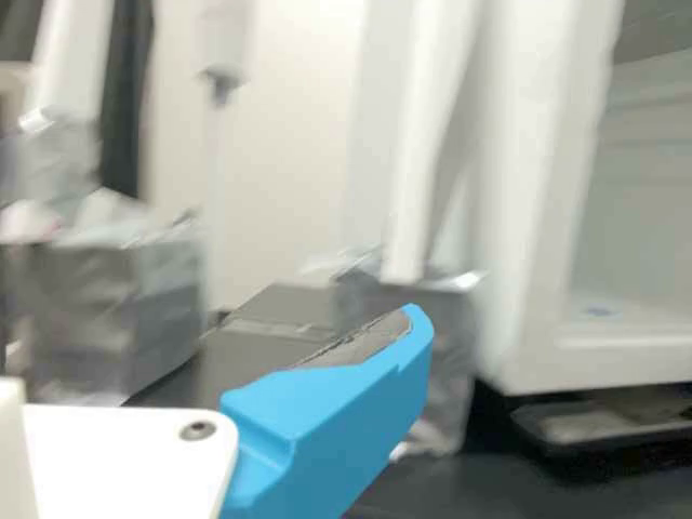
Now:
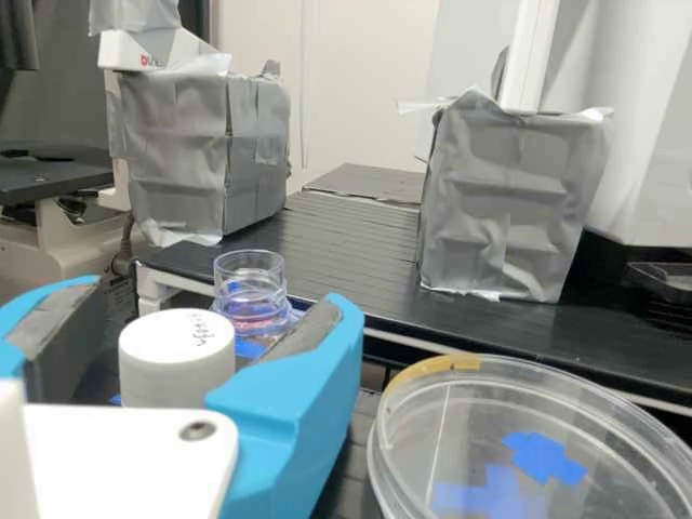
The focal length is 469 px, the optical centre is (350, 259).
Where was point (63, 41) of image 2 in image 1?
out of view
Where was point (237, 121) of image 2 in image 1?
[143, 284]
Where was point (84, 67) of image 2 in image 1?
hidden
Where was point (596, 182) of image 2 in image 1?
[475, 340]
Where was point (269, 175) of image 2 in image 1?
[178, 327]
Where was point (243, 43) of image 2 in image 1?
[177, 166]
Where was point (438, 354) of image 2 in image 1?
out of view
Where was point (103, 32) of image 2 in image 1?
[7, 209]
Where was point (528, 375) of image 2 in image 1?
out of view
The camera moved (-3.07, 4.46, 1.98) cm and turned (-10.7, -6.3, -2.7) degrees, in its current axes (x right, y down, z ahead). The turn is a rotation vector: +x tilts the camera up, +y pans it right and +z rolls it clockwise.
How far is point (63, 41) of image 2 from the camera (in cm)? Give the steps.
In image 1: out of view, so can't triangulate
Estimated depth ≈ 91.1 cm
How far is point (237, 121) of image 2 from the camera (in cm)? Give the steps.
In image 1: (143, 284)
Lens distortion: small
Corrected for the turn = (143, 284) rotated by (10.7, 6.3, 2.7) degrees = (202, 188)
Parallax in y = 188 - 121 = 67 px
Pixels from centre = 188 - 259 = -71 px
Depth = (focal length × move down - pixels from centre × move ahead) / parallax = (469 × 4.46 - (-71) × 1.98) / 67 = (2091.74 - (-140.58)) / 67 = 2232.32 / 67 = 33.3 cm
